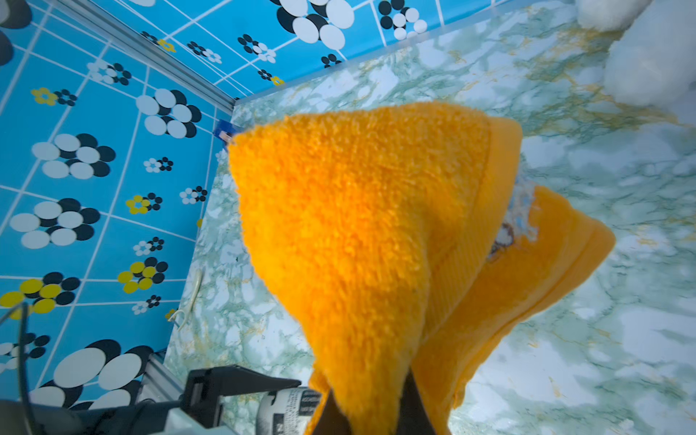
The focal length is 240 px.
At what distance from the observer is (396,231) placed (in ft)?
0.19

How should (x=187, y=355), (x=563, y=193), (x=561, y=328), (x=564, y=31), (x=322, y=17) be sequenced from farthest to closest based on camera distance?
(x=187, y=355)
(x=322, y=17)
(x=564, y=31)
(x=563, y=193)
(x=561, y=328)

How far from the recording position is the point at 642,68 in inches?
9.40

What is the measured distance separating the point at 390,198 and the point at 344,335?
34 mm

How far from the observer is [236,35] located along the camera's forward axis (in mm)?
565

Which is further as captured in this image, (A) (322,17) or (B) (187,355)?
(B) (187,355)

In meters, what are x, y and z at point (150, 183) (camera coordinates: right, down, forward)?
(-0.567, -0.075, 0.651)

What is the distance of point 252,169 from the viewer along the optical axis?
0.07 m

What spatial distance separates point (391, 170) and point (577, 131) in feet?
1.14

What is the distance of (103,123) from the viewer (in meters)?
0.57

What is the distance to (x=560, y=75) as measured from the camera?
31.5 cm

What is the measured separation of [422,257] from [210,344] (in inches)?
25.48

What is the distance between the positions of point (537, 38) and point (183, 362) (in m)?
0.89

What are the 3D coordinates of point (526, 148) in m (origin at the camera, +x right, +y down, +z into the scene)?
(0.212, -0.077, 0.314)

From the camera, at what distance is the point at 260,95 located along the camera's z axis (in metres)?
0.70

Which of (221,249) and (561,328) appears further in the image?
(221,249)

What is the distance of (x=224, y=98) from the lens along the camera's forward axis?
770 millimetres

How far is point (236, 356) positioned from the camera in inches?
19.23

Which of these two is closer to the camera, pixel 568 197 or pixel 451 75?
pixel 568 197

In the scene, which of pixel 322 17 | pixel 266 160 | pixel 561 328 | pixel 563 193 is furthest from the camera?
pixel 322 17

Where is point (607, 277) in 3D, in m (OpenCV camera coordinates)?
(0.253, 0.063, 0.250)

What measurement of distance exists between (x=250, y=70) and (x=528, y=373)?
0.81m

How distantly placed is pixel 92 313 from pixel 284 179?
81.7 centimetres
